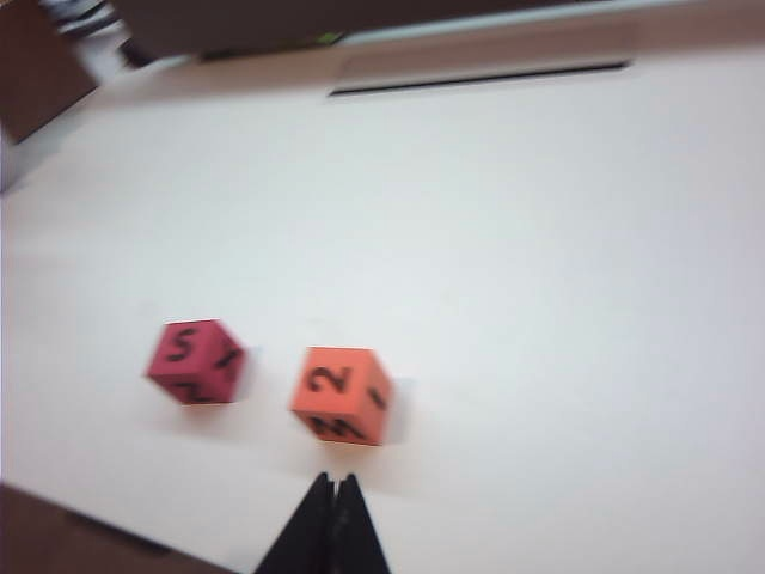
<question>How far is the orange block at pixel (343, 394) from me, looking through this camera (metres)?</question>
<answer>0.363 m</answer>
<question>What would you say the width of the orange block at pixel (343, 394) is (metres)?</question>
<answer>0.070 m</answer>
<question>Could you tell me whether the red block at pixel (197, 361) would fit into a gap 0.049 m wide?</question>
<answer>nope</answer>
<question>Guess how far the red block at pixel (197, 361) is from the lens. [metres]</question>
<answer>0.419 m</answer>
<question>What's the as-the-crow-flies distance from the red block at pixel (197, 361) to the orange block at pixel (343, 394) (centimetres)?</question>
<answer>13.1 cm</answer>
